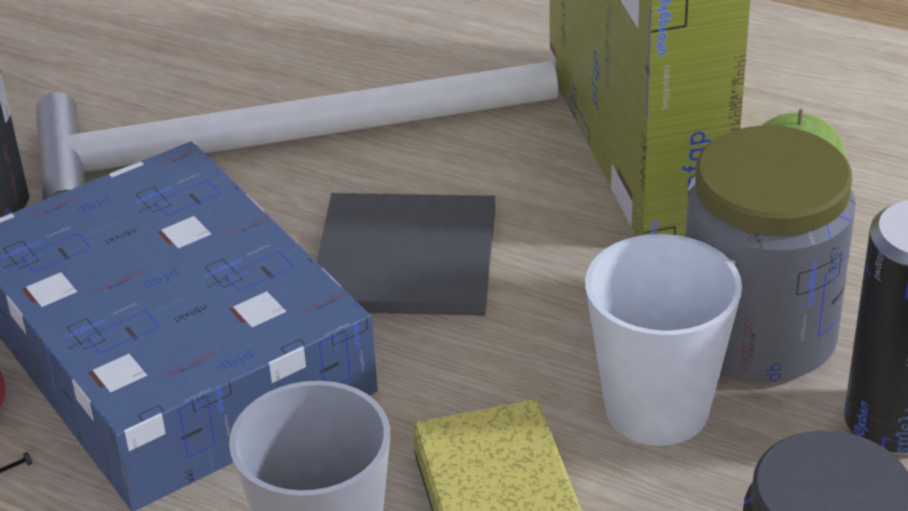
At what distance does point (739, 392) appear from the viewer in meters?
0.993

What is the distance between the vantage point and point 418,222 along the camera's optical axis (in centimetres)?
110.4

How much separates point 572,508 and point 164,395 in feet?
0.704

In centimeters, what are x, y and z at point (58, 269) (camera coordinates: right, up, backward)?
(-21.9, -0.8, -100.6)

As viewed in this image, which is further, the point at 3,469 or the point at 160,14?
the point at 160,14

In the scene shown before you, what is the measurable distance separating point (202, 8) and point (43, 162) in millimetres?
229

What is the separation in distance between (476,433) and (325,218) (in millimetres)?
223

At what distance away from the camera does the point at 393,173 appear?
1.159m

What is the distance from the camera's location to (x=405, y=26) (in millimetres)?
1295

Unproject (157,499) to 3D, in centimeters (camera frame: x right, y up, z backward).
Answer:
(-15.4, -12.7, -94.5)

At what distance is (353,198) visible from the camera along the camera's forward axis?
3.692 ft

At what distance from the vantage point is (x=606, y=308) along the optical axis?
963 mm

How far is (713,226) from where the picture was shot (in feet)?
3.102

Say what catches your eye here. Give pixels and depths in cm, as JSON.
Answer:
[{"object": "tile", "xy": [411, 251], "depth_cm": 108.3}, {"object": "hammer", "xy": [272, 121], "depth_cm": 117.2}]

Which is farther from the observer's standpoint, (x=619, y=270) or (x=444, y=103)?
(x=444, y=103)

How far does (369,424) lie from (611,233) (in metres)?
0.283

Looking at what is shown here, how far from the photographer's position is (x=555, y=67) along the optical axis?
1224 mm
